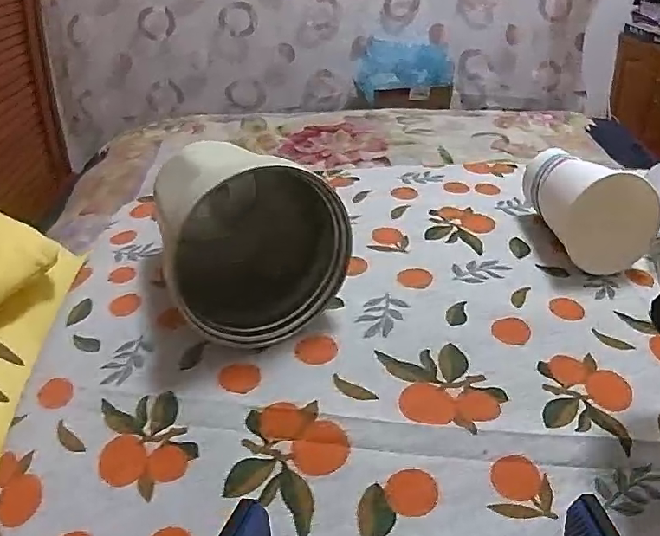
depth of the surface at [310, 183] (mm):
252
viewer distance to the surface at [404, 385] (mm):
237
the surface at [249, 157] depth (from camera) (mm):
257
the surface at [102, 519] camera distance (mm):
186
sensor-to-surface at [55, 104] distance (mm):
1177
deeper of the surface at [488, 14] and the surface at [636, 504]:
surface at [488, 14]
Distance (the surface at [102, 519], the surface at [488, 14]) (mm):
2253
